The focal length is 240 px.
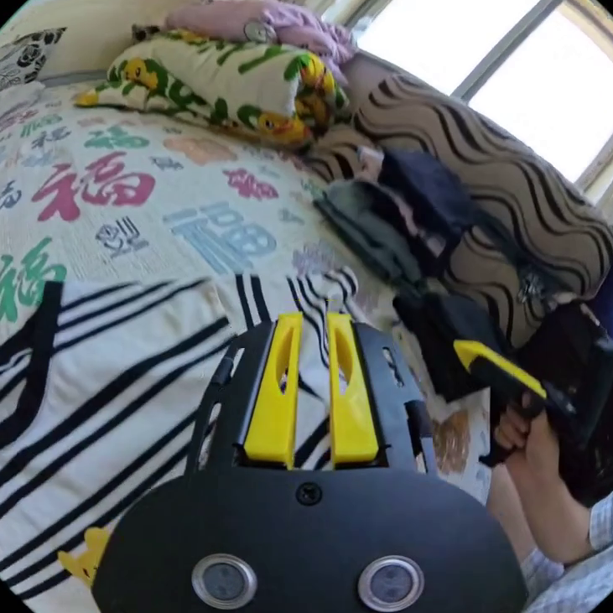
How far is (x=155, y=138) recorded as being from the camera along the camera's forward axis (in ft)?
1.636

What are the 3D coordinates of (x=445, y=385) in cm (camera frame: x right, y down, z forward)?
(23.9, 13.6, 34.9)

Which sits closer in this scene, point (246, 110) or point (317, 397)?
point (317, 397)

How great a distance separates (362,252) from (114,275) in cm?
52.6

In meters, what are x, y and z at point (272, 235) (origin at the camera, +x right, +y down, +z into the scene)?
(-0.070, -0.144, 0.462)

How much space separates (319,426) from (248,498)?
247 mm

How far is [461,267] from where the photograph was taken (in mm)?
763

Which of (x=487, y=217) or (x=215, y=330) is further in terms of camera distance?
(x=487, y=217)

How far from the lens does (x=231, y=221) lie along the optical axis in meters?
0.426

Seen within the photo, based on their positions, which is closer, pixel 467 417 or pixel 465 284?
pixel 467 417

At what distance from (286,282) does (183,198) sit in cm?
27.1

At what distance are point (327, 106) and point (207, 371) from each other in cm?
113.3

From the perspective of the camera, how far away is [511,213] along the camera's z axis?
0.610 meters

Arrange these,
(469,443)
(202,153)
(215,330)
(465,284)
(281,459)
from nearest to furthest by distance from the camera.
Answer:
(281,459), (215,330), (469,443), (202,153), (465,284)

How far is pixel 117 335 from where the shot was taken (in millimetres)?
213

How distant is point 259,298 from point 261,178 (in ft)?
1.498

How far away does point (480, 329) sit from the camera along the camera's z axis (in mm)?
401

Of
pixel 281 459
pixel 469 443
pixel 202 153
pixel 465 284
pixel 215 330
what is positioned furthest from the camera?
pixel 465 284

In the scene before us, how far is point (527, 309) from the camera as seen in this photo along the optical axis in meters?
0.679

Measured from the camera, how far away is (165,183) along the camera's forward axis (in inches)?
15.85

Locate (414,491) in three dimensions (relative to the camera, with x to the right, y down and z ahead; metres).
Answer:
(0.026, 0.045, 0.043)

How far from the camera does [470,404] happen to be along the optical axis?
44.3 centimetres

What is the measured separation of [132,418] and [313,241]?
18.41 inches
